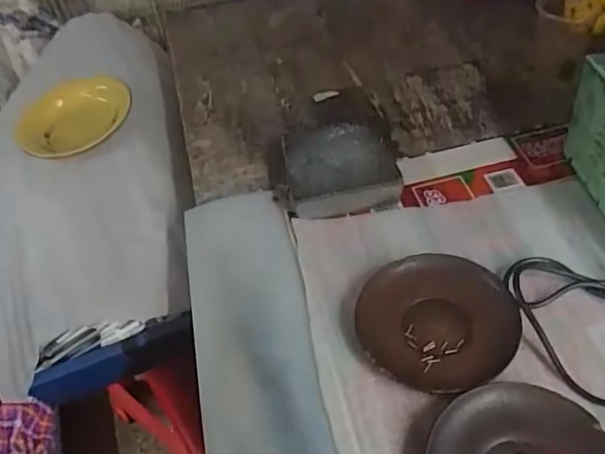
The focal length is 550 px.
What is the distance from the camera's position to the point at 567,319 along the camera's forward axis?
1.291 feet

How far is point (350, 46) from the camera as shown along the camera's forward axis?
0.70 m

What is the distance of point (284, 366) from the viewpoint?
0.39 metres

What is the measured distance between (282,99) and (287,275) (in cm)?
26.4

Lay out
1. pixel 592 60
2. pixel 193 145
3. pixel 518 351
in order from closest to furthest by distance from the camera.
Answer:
pixel 518 351 < pixel 592 60 < pixel 193 145

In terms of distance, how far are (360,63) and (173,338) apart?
0.39m

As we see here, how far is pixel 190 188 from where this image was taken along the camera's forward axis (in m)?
0.56

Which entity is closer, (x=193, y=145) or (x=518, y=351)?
(x=518, y=351)

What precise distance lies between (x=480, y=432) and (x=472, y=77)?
1.420ft

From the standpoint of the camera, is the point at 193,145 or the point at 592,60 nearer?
the point at 592,60

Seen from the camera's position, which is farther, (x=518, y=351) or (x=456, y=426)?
(x=518, y=351)

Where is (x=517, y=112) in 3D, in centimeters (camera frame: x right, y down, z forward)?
(25.7, -13.2, 65.1)

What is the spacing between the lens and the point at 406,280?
16.59 inches

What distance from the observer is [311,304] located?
0.42 m

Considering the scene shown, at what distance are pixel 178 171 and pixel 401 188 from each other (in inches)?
9.36

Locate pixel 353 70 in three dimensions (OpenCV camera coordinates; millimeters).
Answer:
(62, -180, 663)

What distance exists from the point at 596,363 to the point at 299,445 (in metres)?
0.22

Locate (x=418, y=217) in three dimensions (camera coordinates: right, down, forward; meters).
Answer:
(0.104, -0.006, 0.481)

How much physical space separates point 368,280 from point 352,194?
0.300 ft

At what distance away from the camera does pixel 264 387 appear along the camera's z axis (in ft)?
1.23

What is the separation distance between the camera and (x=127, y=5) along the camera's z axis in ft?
3.72

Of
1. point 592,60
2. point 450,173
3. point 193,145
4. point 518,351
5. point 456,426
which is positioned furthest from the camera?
point 193,145

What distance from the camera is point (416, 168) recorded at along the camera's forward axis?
0.53 m
